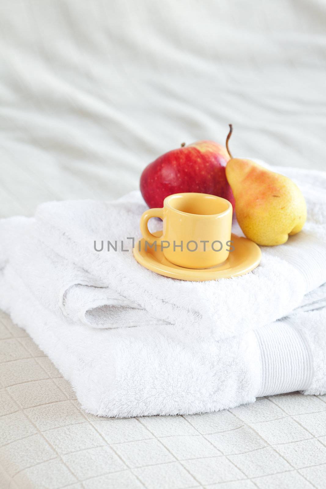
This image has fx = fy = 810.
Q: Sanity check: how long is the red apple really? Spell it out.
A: nine centimetres
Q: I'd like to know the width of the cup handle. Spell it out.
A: two centimetres
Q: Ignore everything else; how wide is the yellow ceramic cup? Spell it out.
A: six centimetres
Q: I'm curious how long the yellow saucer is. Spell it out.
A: eleven centimetres
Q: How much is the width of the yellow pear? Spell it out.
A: six centimetres
